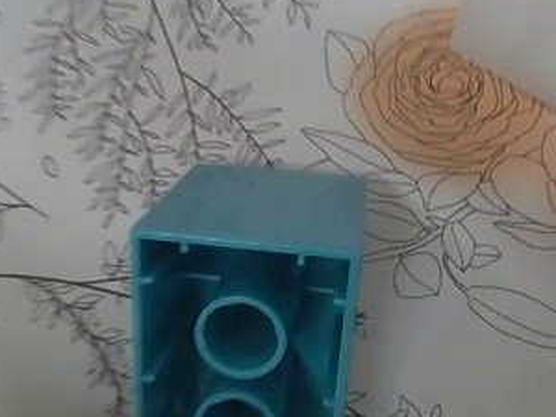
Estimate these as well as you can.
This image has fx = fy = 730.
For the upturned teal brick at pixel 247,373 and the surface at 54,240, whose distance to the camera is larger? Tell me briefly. The surface at 54,240 is further away.
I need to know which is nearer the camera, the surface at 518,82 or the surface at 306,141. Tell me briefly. The closer one is the surface at 518,82.
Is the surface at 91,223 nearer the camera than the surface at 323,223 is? Nope
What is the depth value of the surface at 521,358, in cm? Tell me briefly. That's 12.7 cm.
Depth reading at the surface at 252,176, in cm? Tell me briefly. The depth is 13.0 cm.
